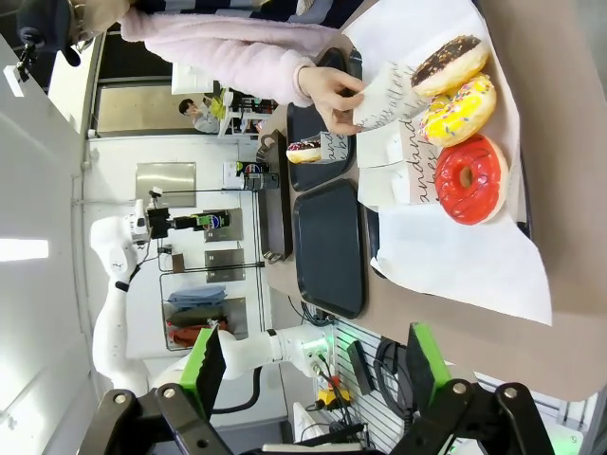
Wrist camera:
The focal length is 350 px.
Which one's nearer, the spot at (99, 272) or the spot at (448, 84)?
The spot at (448, 84)
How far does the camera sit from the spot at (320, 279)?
72.1 cm
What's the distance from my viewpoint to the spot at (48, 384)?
212.9 cm
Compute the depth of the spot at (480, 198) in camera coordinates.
29.2 cm
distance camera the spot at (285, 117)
86.0 cm
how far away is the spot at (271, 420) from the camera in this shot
336.9 cm
